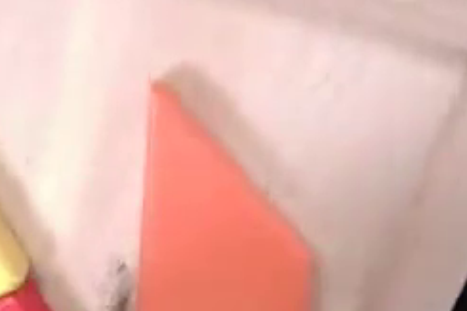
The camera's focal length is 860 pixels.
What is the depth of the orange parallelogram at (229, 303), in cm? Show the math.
Actual span: about 2.6 cm
Edge pixels: (138, 298), (310, 308)
Span in the image = sqrt((310 - 138)^2 + (308 - 298)^2) = 172 px
Distance from the camera = focal length * actual span / span in the image = 860 * 2.6 / 172 = 13.0 cm
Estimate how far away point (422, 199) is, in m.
0.123
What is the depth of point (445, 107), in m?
0.118
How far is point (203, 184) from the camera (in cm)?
12.2
